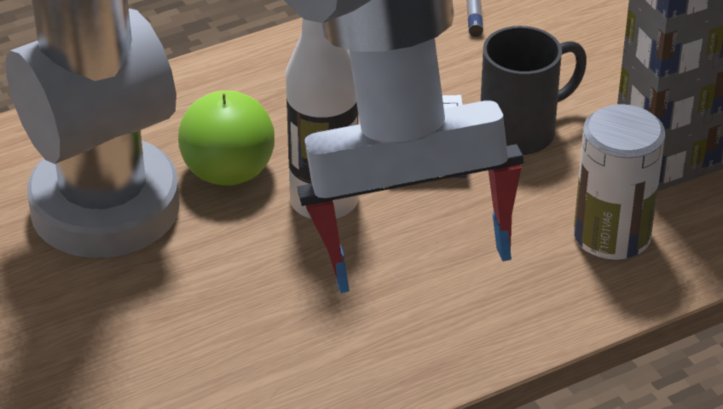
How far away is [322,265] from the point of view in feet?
5.388

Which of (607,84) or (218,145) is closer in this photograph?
(218,145)

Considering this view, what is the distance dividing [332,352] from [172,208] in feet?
0.669

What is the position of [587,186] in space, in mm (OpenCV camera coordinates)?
(186, -15, 1606)

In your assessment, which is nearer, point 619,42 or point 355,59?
point 355,59

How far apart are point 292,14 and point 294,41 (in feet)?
5.295

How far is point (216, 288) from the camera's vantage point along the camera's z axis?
162.2cm

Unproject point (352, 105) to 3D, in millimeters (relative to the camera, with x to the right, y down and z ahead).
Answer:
(-7, -82, 1616)

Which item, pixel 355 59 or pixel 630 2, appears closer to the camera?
pixel 355 59

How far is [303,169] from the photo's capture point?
165.1cm

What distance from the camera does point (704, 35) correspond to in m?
1.611

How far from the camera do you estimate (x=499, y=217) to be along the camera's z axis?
3.835ft

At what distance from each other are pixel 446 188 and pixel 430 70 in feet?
1.990

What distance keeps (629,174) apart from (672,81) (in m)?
0.103

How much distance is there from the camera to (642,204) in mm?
1605

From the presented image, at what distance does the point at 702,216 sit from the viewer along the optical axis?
1688 mm

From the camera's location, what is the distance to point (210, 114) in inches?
65.82
